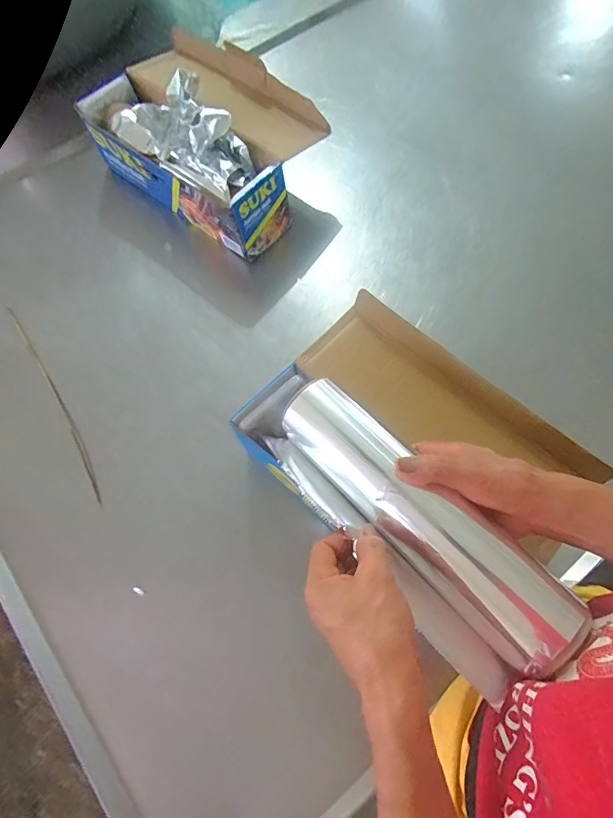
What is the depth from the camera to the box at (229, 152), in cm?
67.1
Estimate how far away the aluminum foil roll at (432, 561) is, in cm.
38.4
